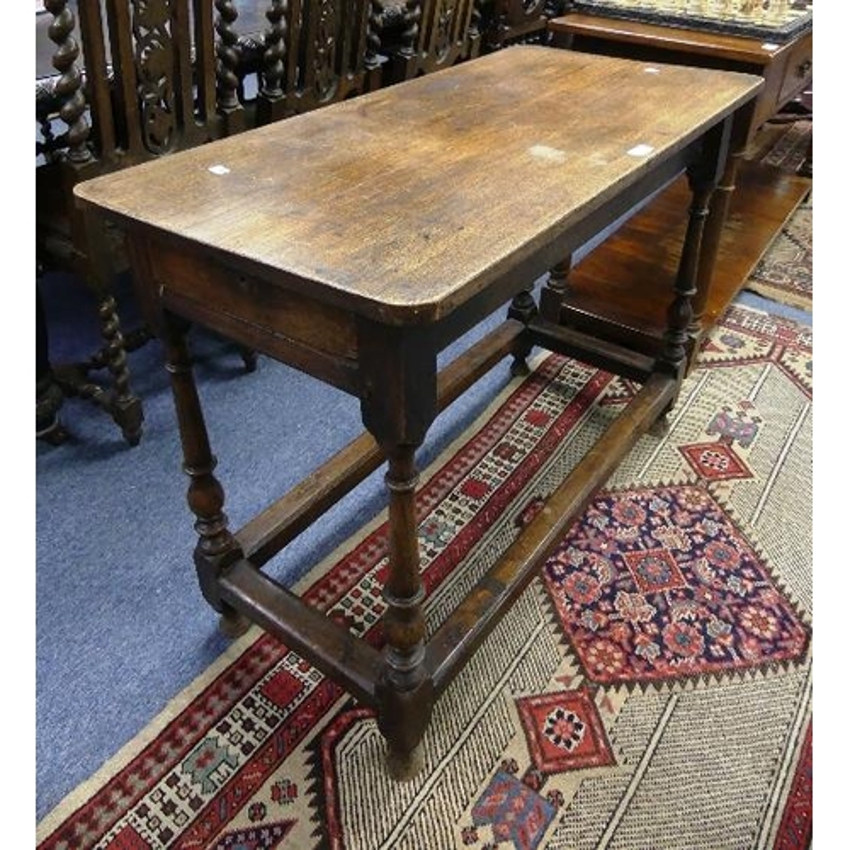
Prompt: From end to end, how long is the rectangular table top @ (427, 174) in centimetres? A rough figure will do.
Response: 99

